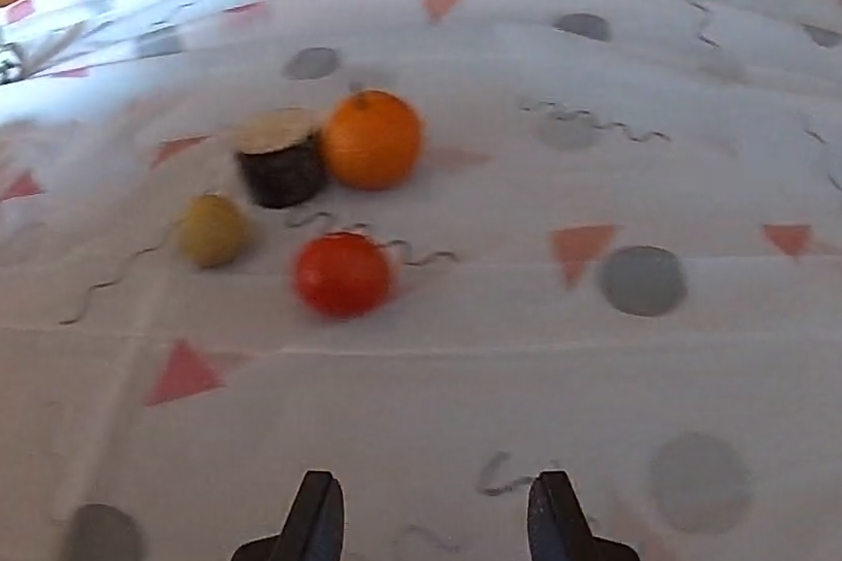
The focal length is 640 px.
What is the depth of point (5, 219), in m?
0.249
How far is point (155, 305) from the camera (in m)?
0.210
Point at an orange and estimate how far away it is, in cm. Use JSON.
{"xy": [370, 137], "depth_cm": 22.6}
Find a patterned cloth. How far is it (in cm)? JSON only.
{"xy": [771, 249], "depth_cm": 21.0}
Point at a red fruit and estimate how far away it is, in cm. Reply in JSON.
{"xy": [342, 272], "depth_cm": 19.0}
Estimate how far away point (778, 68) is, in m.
0.272
